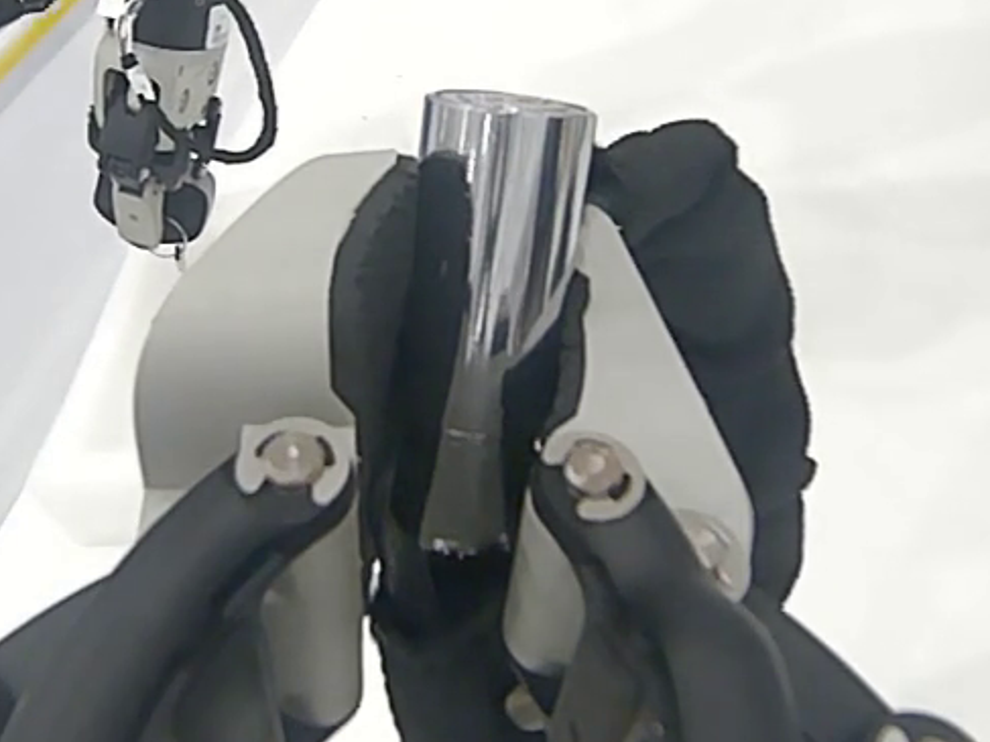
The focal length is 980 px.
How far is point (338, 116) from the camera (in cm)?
70.3
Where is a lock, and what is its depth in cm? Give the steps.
Position in the image: (503, 289)
Edges: (455, 553), (513, 93)
Span in the image = sqrt((513 - 455)**2 + (553 - 93)**2) = 464 px
Real span ~ 5.1 cm
Distance = focal length * real span / span in the image = 980 * 5.1 / 464 = 10.8 cm
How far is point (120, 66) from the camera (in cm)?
41.9
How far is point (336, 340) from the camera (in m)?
0.096
